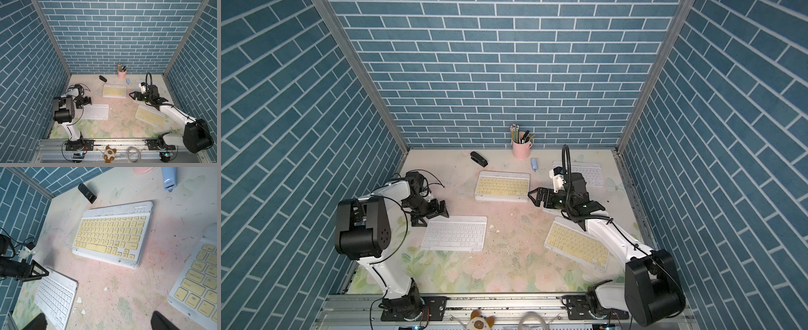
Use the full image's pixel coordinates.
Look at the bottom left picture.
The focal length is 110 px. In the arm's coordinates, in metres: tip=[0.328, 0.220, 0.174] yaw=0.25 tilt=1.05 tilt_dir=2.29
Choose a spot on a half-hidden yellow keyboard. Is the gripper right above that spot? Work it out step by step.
Half-hidden yellow keyboard: pixel (215, 280)
Where the gripper would land: (147, 311)
Offset right in the image ≈ 0.107 m
Offset up in the image ≈ 0.044 m
Image right, in the arm's axes = (cos(yaw), sin(yaw)) = (cos(0.25), sin(0.25)) = (0.969, 0.247)
Image up, in the arm's axes = (-sin(yaw), cos(yaw)) = (-0.247, 0.969)
Move = offset right × image right + offset up × image up = 0.107 × (0.969, 0.247) + 0.044 × (-0.247, 0.969) = (0.093, 0.069) m
Goal = tip + move = (0.328, 0.220) + (0.093, 0.069) = (0.421, 0.289) m
Length of the move = √(0.093² + 0.069²) = 0.116 m
Lined up (within 0.02 m)? 0.116 ≥ 0.02, so no
